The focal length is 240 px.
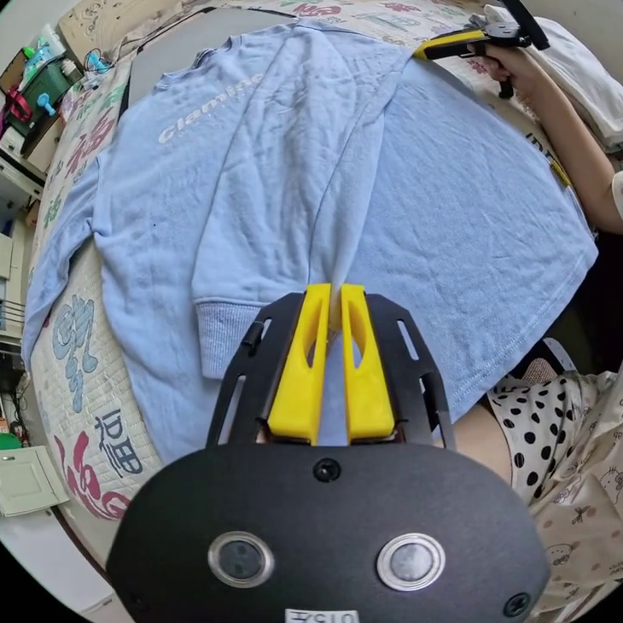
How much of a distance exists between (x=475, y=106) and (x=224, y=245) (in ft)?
1.609

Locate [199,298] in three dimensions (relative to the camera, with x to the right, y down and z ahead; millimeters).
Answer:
(-140, -14, 281)

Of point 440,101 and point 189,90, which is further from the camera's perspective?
point 189,90

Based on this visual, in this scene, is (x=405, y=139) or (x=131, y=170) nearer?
(x=405, y=139)

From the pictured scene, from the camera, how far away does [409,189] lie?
0.268 metres

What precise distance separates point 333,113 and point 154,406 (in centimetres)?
51.0

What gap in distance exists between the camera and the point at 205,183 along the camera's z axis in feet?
1.028

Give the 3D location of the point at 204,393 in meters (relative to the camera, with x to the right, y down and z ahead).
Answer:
(-0.130, 0.100, 0.270)

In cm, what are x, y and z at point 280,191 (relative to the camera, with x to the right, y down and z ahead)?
(-4.4, -15.9, 29.4)

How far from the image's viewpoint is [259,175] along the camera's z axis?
30.1 cm

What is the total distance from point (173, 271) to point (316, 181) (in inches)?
9.12

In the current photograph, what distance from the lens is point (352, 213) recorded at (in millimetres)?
270

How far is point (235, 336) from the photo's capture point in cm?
27.2

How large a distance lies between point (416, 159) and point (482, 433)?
41.6cm

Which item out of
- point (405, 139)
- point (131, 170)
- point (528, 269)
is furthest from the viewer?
point (131, 170)

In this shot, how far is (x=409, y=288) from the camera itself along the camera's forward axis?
0.255m

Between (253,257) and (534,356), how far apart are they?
75.3 centimetres

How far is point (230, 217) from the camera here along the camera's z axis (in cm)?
29.8

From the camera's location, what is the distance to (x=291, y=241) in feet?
0.926

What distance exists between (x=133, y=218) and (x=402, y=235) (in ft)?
1.403

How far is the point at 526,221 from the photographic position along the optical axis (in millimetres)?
235

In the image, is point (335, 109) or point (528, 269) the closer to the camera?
point (528, 269)

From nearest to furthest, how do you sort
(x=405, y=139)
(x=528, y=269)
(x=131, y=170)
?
(x=528, y=269) → (x=405, y=139) → (x=131, y=170)
